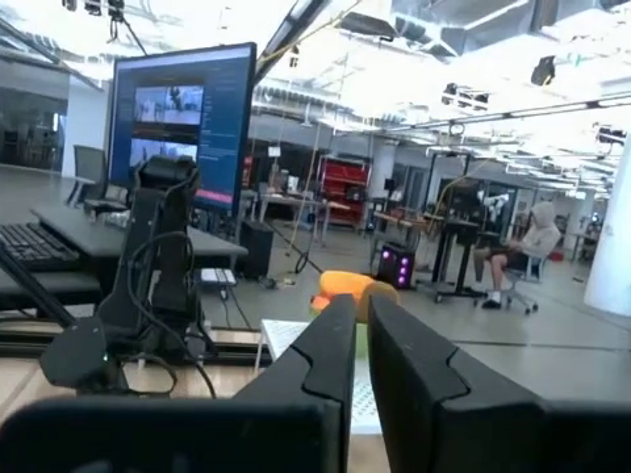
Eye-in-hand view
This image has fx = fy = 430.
How much farther the point at (414, 160) is than the point at (44, 396) from the camera: 4.82 m.
Of the point at (316, 159) and the point at (209, 100), the camera is closer to the point at (209, 100).
Straight-line distance, the point at (316, 159) to the point at (209, 100): 4.26 m.
The range from the camera to the point at (598, 212) is 5.55 m.
In this image, the depth of the point at (593, 124) is roughly 5.30 m.
The point at (504, 117) sits 5.32 m from the camera.
